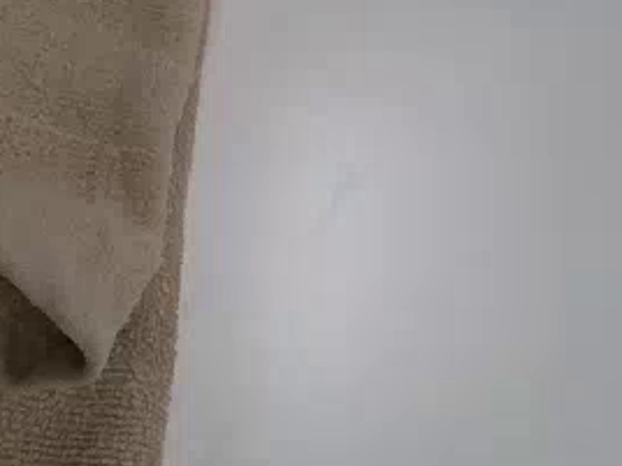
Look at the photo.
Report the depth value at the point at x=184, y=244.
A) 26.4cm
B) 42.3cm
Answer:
A
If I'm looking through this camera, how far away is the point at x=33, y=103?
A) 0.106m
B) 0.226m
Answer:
B
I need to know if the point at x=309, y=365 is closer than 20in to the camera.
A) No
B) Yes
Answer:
B
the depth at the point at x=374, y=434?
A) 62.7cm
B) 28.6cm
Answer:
B
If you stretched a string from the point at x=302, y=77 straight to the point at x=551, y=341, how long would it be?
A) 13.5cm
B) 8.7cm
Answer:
A
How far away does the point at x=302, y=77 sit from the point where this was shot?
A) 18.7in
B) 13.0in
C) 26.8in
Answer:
B
